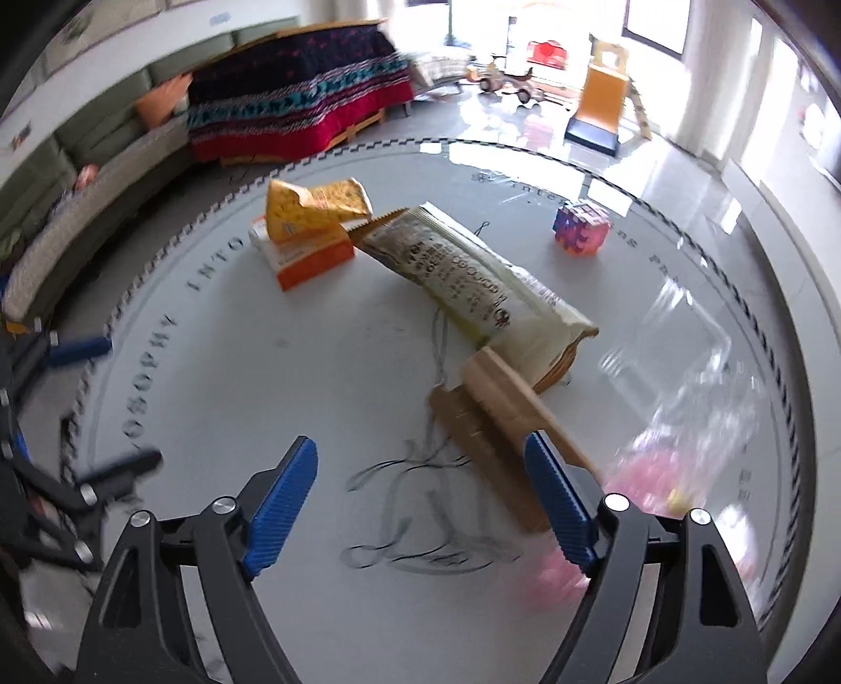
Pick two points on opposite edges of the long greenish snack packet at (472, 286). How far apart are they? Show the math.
Real size ≈ 5.0 cm
Opposite edges: (449, 316), (498, 254)
Size in pixels = sqrt((498 - 449)^2 + (316 - 254)^2) = 79 px
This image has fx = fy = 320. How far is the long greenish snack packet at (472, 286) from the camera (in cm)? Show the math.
Distance = focal length * real size / size in pixels = 320 * 5.0 / 79 = 20.3 cm
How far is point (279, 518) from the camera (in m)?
0.07
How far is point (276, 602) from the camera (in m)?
0.13
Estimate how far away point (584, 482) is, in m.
0.08
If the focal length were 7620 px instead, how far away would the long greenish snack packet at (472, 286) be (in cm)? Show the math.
Distance = focal length * real size / size in pixels = 7620 * 5.0 / 79 = 482.3 cm
